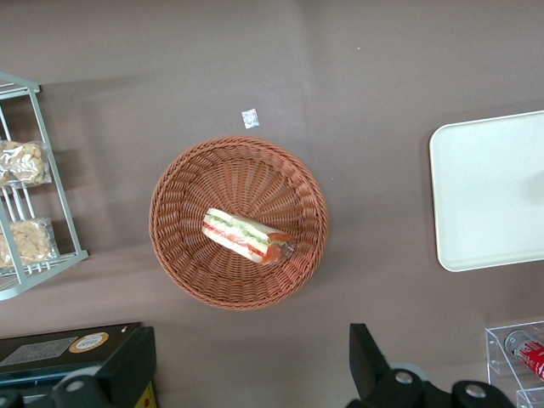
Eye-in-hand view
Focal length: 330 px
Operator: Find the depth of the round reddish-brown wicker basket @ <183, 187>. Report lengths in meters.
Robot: The round reddish-brown wicker basket @ <183, 187> has a depth from the camera of 0.569 meters.
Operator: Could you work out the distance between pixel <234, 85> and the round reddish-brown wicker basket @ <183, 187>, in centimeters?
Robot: The segment joining pixel <234, 85> and the round reddish-brown wicker basket @ <183, 187> has a length of 19.5 centimeters.
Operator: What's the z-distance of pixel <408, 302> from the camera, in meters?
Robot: From the lens, pixel <408, 302> is about 0.614 meters away.
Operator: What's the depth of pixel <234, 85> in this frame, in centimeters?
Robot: Relative to the camera, pixel <234, 85> sits at a depth of 56.1 centimeters.
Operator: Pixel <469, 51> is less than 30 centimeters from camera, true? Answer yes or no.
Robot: no
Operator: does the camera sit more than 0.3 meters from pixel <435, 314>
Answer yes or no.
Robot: yes
